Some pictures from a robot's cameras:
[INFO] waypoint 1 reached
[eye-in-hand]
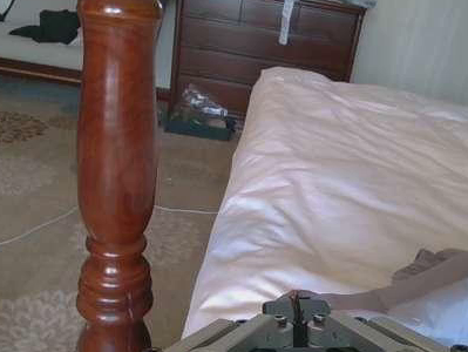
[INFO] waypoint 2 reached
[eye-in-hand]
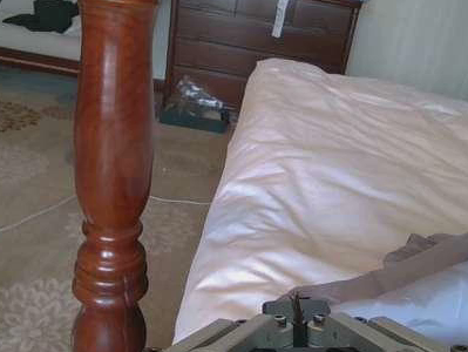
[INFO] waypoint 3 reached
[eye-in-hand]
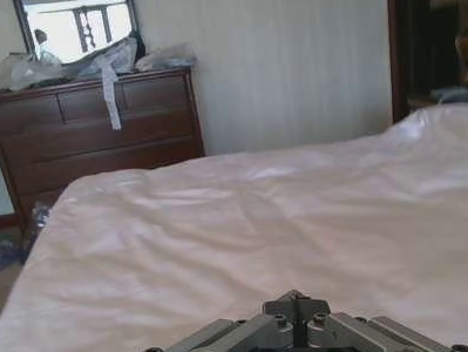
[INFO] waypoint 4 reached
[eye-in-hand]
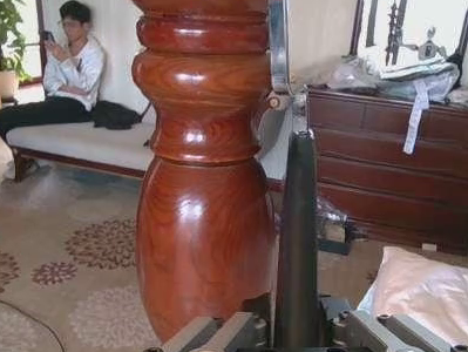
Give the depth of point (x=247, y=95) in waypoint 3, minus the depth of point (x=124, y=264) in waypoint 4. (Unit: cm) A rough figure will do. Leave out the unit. 95
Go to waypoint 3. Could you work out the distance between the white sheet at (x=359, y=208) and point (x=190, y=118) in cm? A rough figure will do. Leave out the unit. 209
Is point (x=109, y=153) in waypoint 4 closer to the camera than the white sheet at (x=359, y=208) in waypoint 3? no
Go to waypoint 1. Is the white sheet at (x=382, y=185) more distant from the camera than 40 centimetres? yes
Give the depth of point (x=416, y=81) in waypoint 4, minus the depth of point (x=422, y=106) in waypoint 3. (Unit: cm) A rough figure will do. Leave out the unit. 35
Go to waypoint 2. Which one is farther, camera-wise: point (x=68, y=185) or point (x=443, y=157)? point (x=68, y=185)
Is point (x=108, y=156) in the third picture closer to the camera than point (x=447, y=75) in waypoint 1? yes
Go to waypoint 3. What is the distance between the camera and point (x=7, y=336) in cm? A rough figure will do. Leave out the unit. 61
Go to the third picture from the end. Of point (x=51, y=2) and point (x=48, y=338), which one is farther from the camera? point (x=51, y=2)
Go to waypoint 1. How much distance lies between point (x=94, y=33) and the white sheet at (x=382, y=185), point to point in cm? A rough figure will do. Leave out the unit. 43
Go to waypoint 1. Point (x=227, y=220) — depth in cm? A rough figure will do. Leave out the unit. 59
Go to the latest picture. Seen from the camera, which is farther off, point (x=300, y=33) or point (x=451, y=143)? point (x=300, y=33)
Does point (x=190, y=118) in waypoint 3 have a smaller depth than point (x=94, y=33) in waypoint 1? no
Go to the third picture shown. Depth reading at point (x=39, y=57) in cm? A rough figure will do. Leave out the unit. 283
